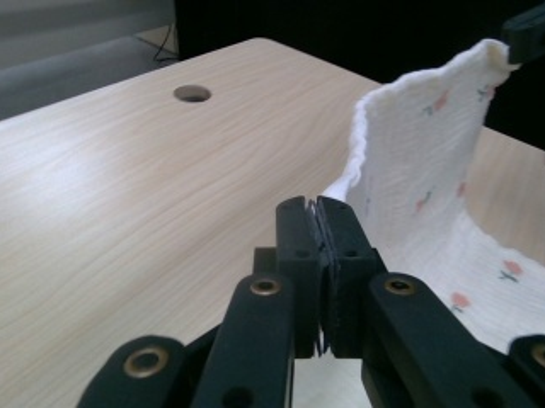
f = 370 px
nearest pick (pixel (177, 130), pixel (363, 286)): pixel (363, 286)
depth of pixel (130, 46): 75 inches
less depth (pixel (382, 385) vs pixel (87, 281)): pixel (382, 385)
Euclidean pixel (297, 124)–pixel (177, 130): 6 inches
